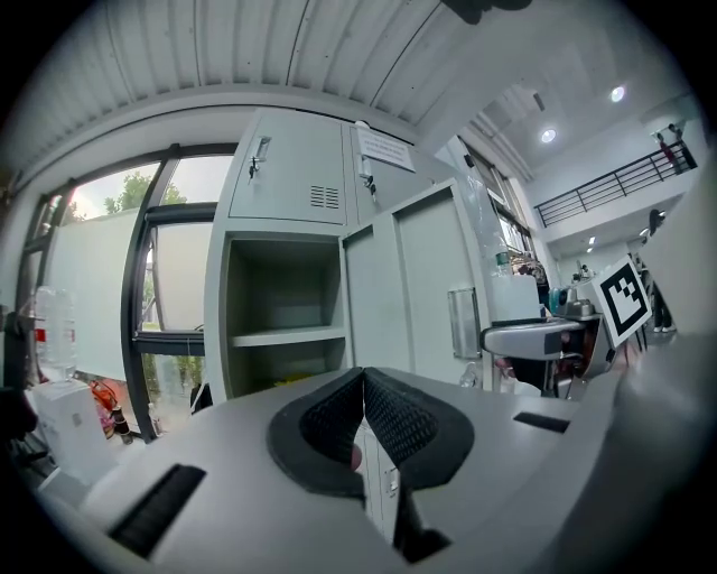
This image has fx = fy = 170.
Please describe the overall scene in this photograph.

The photograph shows a wide-angle indoor view of a pale metal cabinet beside large dark-framed windows. A water dispenser stands to the left, while a cluttered work area and an upper level with a dark railing are visible to the right. Part of a gripper occupies the foreground.

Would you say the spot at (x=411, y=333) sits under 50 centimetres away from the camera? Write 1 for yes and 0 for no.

1

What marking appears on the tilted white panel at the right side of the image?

A black and white square fiducial marker.

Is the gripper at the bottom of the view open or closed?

Closed, with the fingertips touching.

